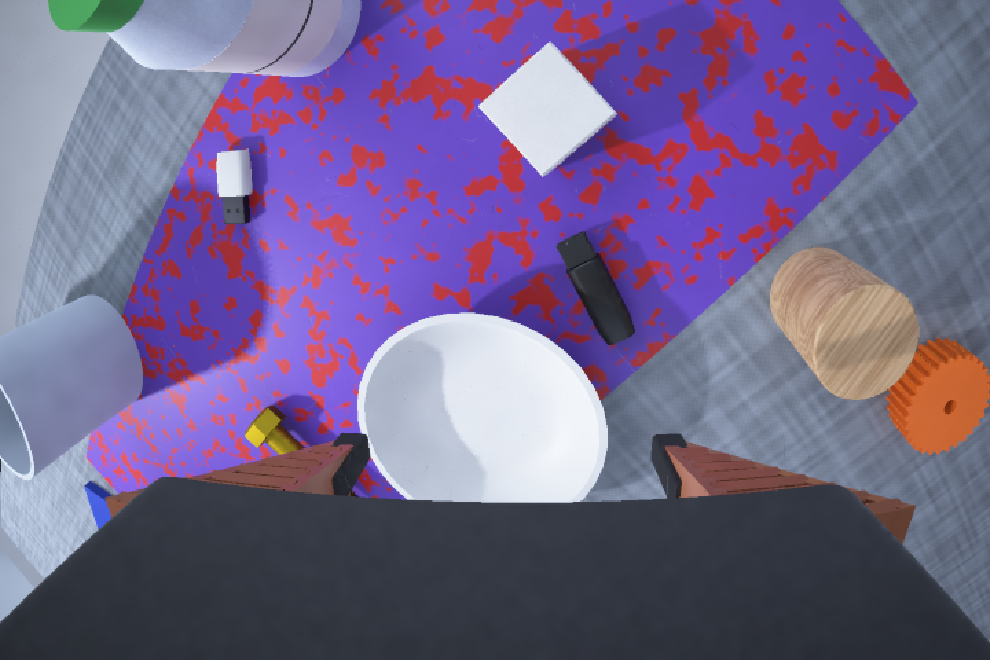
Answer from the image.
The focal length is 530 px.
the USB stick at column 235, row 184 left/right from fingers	Left: 5 in.
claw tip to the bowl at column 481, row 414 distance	3 in.
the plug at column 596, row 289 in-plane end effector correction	Right: 1 in and up: 1 in.
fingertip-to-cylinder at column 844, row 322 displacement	Right: 4 in, up: 1 in and forward: 1 in.
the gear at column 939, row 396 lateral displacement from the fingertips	Right: 7 in.
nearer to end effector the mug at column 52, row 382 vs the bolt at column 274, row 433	The bolt.
